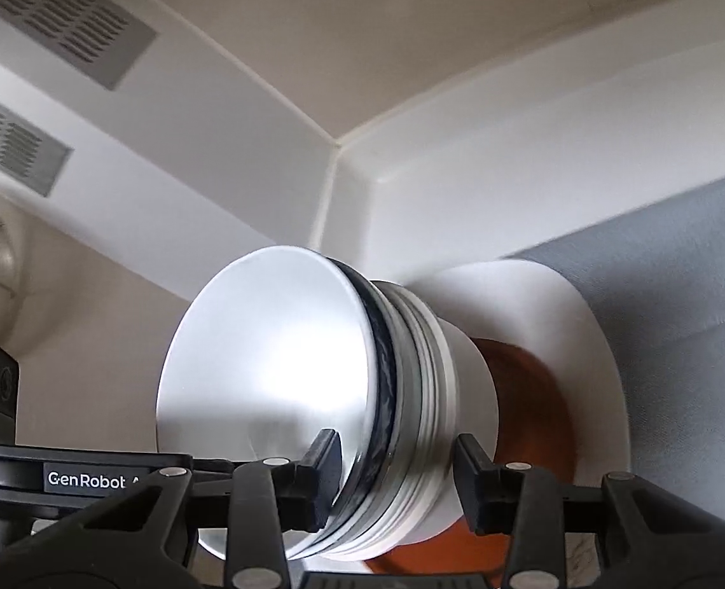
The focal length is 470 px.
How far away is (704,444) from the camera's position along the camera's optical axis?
175 millimetres

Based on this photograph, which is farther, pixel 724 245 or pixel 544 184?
pixel 544 184

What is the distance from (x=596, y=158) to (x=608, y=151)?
0.035 feet

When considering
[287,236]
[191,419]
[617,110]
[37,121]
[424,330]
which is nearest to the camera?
[424,330]

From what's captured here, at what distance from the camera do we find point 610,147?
29.6cm

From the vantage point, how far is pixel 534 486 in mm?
83

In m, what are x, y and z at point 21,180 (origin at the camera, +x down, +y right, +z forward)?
(-0.101, -0.288, 0.315)

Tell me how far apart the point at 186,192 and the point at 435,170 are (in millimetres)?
216

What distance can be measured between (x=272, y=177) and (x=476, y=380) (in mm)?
290

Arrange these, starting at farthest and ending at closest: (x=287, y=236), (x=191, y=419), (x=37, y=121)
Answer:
1. (x=287, y=236)
2. (x=37, y=121)
3. (x=191, y=419)

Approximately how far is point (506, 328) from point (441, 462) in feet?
0.445

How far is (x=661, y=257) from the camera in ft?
0.764

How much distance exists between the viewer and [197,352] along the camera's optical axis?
192mm

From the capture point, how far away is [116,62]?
11.63 inches

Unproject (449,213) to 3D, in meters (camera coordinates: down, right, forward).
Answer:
(-0.066, 0.069, 0.378)

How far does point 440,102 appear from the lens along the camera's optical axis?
1.274 feet

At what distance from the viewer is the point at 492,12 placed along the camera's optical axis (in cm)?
31.4

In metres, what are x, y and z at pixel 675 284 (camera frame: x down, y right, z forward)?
(-0.008, 0.171, 0.221)

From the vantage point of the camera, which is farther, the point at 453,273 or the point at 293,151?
the point at 293,151

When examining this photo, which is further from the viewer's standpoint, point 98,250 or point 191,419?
point 98,250

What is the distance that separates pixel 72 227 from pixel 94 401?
0.155 metres

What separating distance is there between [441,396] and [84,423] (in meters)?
0.347

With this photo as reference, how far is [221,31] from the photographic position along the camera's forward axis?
354mm
